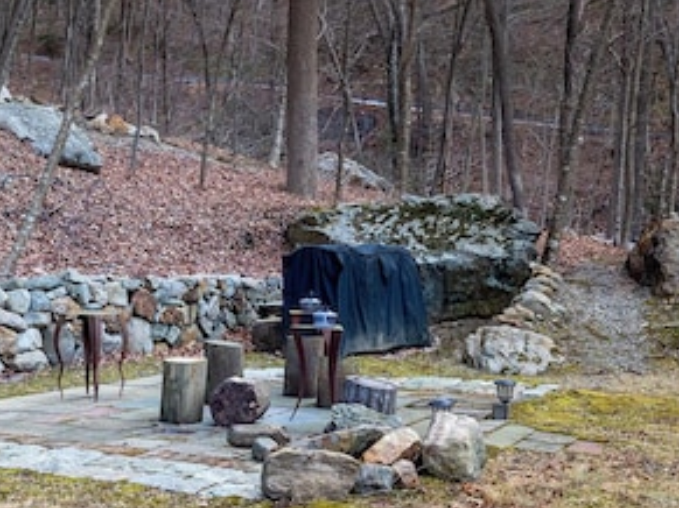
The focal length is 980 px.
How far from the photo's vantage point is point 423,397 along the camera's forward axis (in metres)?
6.58

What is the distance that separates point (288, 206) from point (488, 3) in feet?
11.9

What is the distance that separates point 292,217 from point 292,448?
871 cm

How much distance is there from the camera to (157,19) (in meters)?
19.7

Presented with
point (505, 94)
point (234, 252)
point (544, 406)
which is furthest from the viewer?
point (505, 94)

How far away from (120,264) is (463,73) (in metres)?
16.8

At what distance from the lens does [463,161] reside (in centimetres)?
2548

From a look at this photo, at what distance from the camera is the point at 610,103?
85.8ft

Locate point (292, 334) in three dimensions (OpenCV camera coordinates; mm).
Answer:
(-289, 495, 5968)

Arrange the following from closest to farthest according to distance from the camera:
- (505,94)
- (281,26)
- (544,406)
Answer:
(544,406), (505,94), (281,26)

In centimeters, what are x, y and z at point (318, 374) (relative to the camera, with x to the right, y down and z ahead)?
(-14, 78, 632)

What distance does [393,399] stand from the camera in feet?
18.3

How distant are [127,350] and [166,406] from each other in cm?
298

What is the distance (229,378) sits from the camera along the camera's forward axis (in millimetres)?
5747

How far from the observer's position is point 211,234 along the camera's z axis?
11.7 metres

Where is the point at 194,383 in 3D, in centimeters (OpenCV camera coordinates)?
(-82, 74, 548)

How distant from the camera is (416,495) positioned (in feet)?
13.2

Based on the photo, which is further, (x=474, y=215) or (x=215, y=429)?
(x=474, y=215)

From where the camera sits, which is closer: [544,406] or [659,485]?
[659,485]

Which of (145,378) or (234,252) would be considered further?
(234,252)

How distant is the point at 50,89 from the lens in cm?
2061

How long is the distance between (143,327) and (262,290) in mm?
1942

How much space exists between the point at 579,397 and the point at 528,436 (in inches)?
65.1
